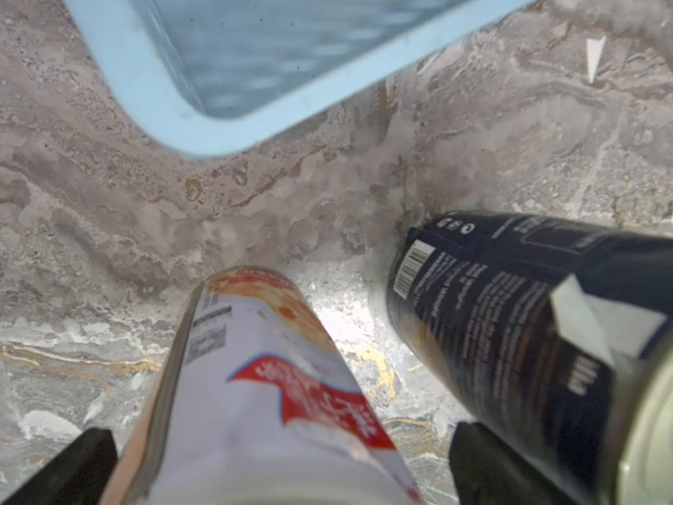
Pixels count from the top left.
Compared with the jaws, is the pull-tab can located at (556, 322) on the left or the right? Right.
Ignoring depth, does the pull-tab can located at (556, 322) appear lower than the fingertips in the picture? No.
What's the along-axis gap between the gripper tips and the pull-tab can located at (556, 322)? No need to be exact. Roughly 6 mm.
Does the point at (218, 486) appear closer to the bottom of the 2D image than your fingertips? Yes.
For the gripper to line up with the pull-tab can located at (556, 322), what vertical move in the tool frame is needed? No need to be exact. 30 mm up.
